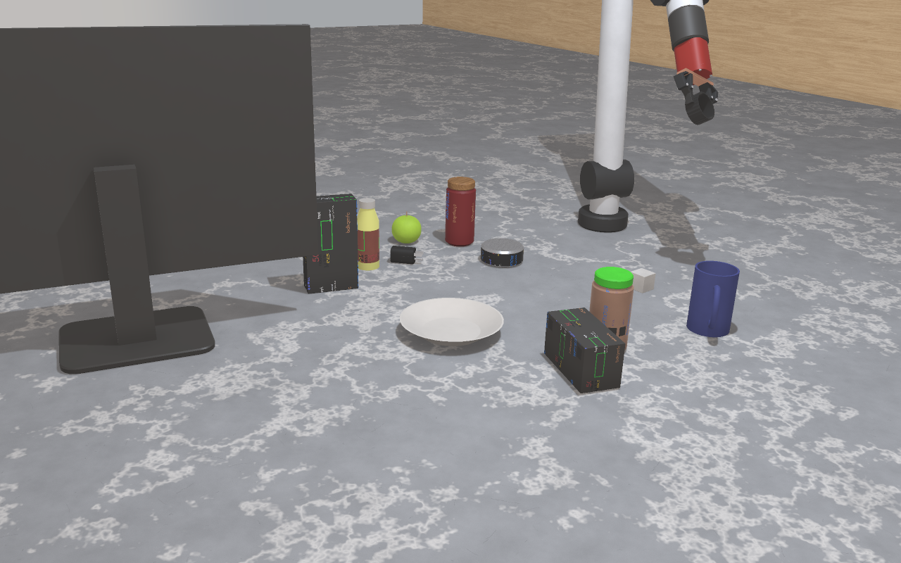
How far away from the viewer does the cap at pixel (700, 109) sit? A rough figure will do. Tell me briefly.
=> It's roughly 145 cm from the lens.
How far away from the viewer does the box at pixel (334, 246) sit? A rough figure will do. Tell me briefly.
=> It's roughly 147 cm from the lens.
How far away from the viewer does the mug at pixel (712, 298) sit? A rough figure will do. Tell me briefly.
=> It's roughly 134 cm from the lens.
How far away from the viewer does the point at (608, 452) sit? A rough figure will do. Tell me briefly.
=> It's roughly 105 cm from the lens.
